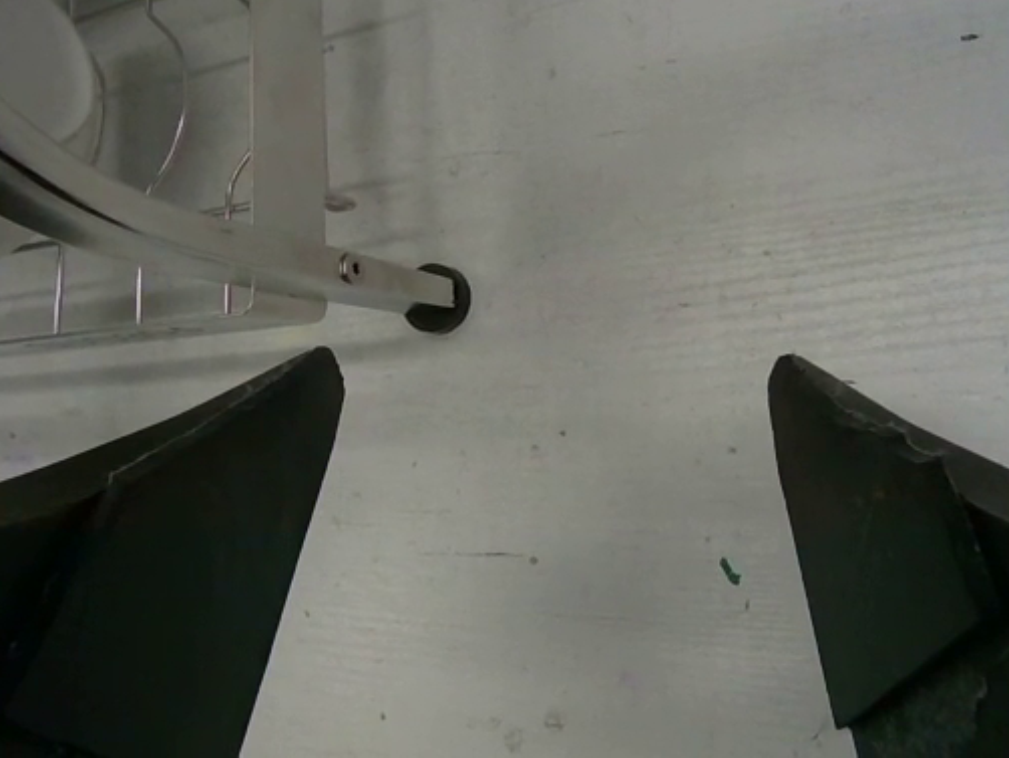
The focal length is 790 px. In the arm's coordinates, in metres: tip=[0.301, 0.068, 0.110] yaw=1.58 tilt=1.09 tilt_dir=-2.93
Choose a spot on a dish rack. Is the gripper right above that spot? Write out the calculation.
Dish rack: pixel (113, 230)
Going straight down, the gripper lands at: (679, 391)
Error right in the image ≈ -0.076 m
Error up in the image ≈ 0.027 m
Image right, in the arm's axes = (cos(yaw), sin(yaw)) = (cos(1.58), sin(1.58)) = (-0.009, 1.000)
Image up, in the arm's axes = (-sin(yaw), cos(yaw)) = (-1.000, -0.009)
Move = error right * image right + error up * image up = -0.076 * (-0.009, 1.000) + 0.027 * (-1.000, -0.009) = (-0.026, -0.076) m
Target = tip + move = (0.301, 0.068) + (-0.026, -0.076) = (0.275, -0.008) m
Length of the move = sqrt((-0.026)^2 + (-0.076)^2) = 0.080 m
Lined up (within 0.02 m)? 0.080 >= 0.02, so no
